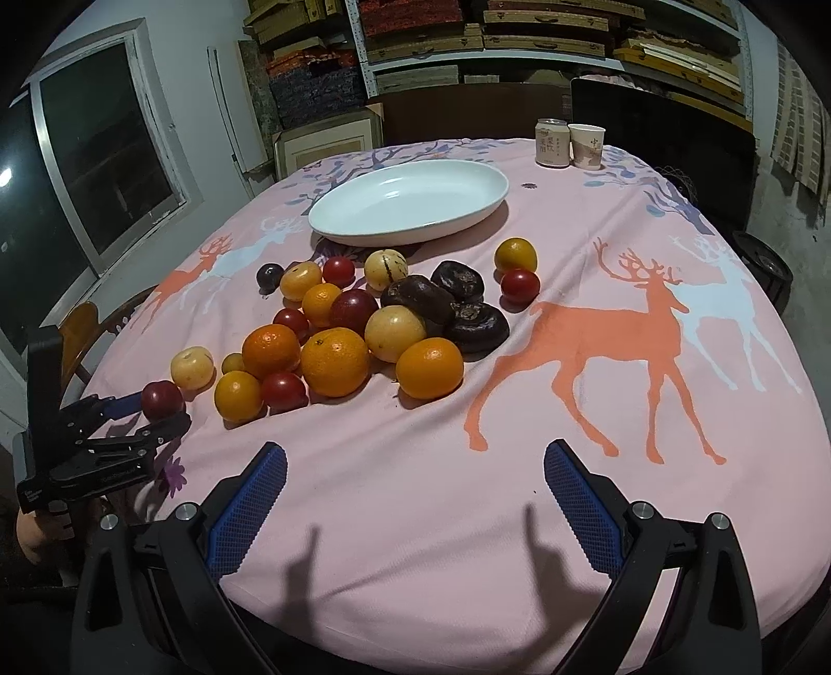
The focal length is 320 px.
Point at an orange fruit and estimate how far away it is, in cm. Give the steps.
Pixel: (431, 368)
Edges: (397, 379), (462, 358)
Size in the image = √((462 - 397)² + (379 - 358)²) = 68 px
Real size ≈ 4.0 cm
Depth = focal length · real size / size in the image = 320 · 4.0 / 68 = 18.8 cm
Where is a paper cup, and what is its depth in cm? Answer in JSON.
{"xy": [587, 139], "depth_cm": 41.2}
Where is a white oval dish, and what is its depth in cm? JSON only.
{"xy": [425, 200], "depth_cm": 39.7}
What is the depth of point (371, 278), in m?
0.272
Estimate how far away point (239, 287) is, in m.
0.340
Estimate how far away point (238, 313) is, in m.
0.302
